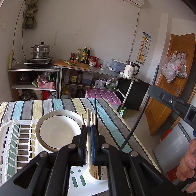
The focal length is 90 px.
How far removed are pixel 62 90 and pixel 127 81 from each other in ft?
3.47

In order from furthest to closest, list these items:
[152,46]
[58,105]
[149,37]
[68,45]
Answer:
[152,46] > [149,37] > [68,45] > [58,105]

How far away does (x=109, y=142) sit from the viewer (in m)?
0.32

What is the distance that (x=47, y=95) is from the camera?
49.19 inches

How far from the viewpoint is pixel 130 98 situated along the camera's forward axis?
70.69 inches

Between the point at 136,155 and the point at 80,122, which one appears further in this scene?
the point at 80,122

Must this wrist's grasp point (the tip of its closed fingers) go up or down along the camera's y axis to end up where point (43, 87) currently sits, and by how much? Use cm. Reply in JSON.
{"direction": "up", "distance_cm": 17.9}

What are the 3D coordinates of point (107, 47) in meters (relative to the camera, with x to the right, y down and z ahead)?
(0.170, -0.831, 1.358)

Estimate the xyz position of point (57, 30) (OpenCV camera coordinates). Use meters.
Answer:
(-0.560, -1.033, 1.020)

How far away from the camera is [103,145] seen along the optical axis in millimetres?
78

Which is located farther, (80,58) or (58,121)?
(80,58)

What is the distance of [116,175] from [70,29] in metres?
1.55

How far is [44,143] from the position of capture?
0.17 metres

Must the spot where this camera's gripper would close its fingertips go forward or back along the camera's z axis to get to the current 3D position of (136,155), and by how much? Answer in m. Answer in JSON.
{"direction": "back", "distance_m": 0.065}

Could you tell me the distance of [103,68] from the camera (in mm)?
1391

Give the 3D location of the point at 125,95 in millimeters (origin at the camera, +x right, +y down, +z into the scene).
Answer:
(446, -51, 1485)

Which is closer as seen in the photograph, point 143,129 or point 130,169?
point 130,169

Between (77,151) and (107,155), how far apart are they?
0.088 feet

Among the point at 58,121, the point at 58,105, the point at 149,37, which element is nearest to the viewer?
the point at 58,121

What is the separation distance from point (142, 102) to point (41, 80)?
78.45 inches

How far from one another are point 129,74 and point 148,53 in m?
0.93

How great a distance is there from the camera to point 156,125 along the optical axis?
4.412 feet

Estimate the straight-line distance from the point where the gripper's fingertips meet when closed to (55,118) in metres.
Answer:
0.17

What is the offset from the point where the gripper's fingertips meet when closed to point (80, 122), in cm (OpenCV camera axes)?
(-3.9, 3.0, 13.8)

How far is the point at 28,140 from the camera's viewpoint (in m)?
0.21

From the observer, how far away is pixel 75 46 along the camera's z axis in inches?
48.71

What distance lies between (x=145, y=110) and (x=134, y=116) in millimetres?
452
